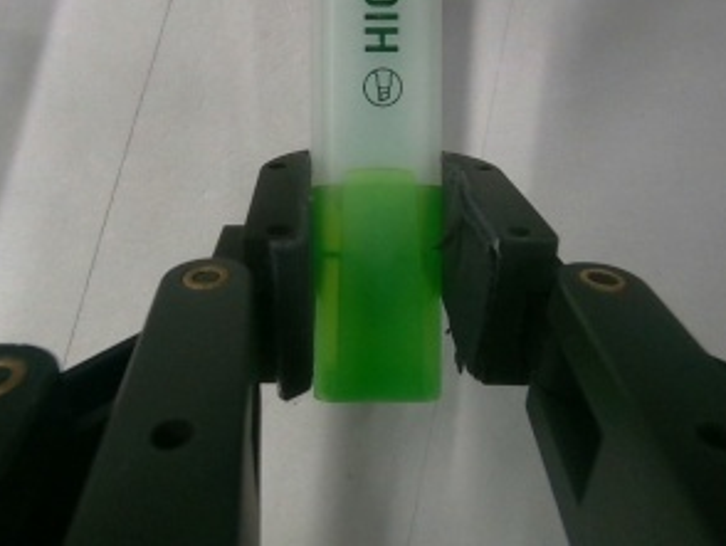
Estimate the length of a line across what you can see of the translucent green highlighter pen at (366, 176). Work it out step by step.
Physical size ≈ 2.1 cm
Opposite edges: (314, 176), (438, 176)
Size in pixels = 438 - 314 = 124 px
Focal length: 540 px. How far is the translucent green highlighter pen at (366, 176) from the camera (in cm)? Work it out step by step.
Depth = focal length * physical size / size in pixels = 540 * 2.1 / 124 = 9.1 cm
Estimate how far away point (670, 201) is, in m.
0.126
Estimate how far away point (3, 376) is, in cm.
6.1
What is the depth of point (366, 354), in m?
0.089
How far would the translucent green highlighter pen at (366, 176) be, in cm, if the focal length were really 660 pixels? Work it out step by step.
Depth = focal length * physical size / size in pixels = 660 * 2.1 / 124 = 11.2 cm
